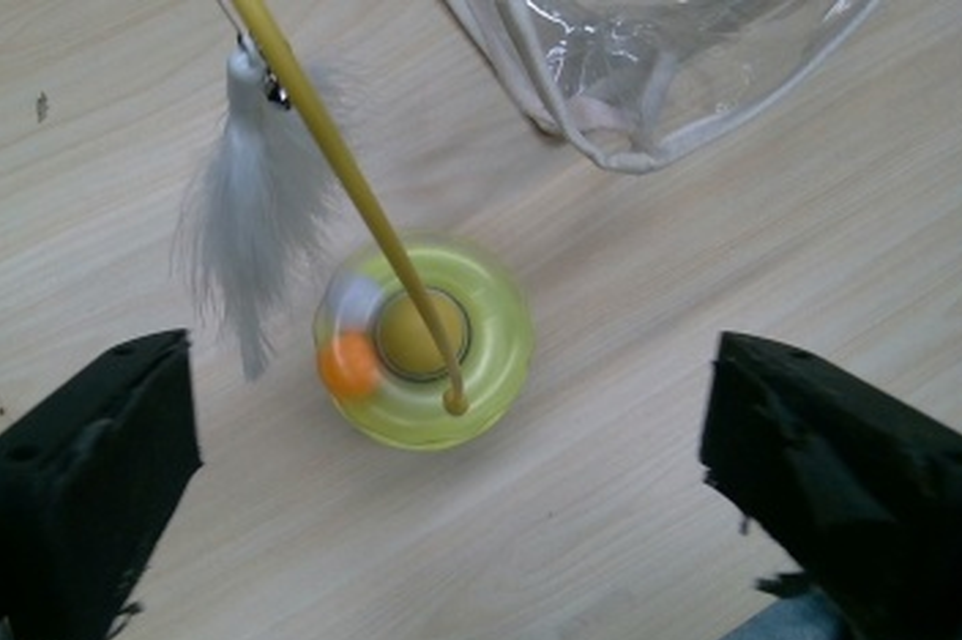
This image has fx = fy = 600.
**Quick check: width of the orange ball @ column 348, row 359 (centimetres)? Leave out the unit.**
2.3

**How far does the orange ball @ column 348, row 359 lie from the point of view of this shot (centimetres)? Leave out the unit.**
23.1

